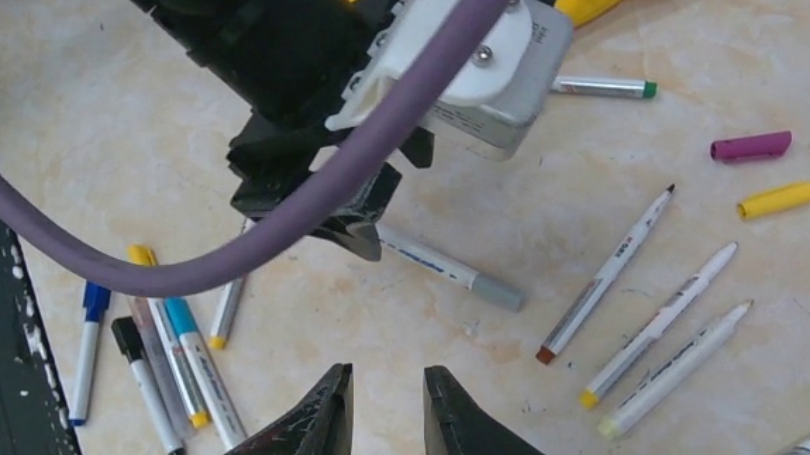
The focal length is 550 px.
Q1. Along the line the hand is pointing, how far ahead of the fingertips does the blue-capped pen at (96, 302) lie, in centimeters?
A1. 16.6 centimeters.

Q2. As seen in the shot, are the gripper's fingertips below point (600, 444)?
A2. No.

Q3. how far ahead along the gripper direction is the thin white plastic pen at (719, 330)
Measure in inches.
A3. About 3.9 inches.

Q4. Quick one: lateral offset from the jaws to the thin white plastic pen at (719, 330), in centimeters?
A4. Should be 17.7 centimeters to the right.

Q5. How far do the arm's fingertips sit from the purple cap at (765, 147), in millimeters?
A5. I estimate 299 millimeters.

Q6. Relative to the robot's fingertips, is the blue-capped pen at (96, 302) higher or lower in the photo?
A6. The blue-capped pen at (96, 302) is higher in the photo.

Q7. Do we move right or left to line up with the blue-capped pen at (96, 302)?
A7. For the blue-capped pen at (96, 302), it's left.

